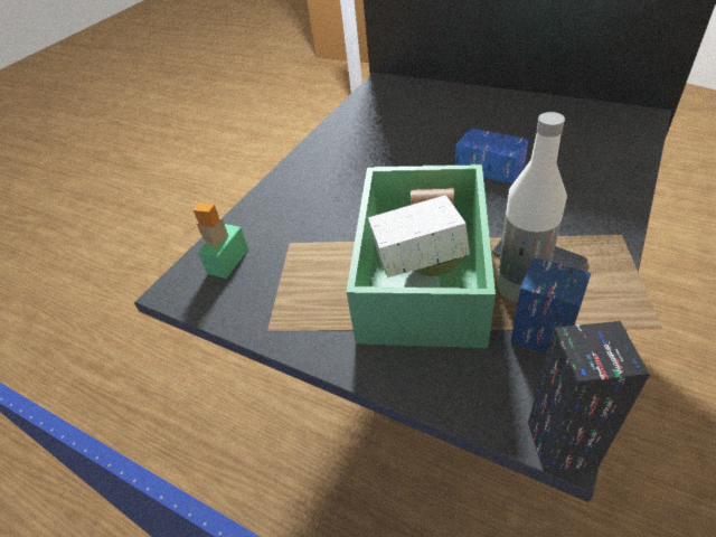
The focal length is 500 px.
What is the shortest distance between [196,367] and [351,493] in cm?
72.5

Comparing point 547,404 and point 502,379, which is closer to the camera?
point 547,404

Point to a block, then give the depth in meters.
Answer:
(224, 253), 0.887 meters

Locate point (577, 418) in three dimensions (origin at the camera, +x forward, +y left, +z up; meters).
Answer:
(0.521, -0.228, -0.156)

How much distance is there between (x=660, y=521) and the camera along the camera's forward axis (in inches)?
50.77

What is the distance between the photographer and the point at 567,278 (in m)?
0.669

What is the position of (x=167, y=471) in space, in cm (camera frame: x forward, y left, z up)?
(152.2, 57.9, -61.6)

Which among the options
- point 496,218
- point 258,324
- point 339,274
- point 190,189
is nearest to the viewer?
point 258,324

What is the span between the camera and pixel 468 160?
3.400 ft

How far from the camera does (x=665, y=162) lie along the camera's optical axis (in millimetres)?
2333

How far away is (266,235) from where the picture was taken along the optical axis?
3.227ft

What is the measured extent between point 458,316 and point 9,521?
1539mm

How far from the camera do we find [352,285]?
27.55 inches

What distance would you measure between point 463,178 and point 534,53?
542mm

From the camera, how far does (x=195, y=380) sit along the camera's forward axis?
1744mm

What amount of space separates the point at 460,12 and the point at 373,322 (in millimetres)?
890

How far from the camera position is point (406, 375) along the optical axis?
0.728 meters

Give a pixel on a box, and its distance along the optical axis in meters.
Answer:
(420,236), 0.703 meters

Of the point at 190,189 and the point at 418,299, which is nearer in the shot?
the point at 418,299
